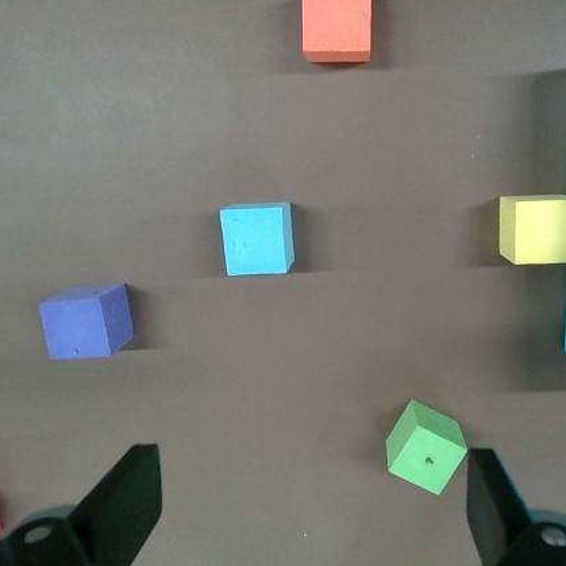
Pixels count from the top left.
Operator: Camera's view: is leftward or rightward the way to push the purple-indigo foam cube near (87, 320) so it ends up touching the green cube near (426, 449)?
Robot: rightward
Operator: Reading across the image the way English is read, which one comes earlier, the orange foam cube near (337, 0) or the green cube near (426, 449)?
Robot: the orange foam cube
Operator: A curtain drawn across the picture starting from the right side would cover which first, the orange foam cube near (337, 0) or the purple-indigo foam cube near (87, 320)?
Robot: the orange foam cube
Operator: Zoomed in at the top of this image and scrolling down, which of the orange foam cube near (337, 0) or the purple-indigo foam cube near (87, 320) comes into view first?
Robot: the orange foam cube
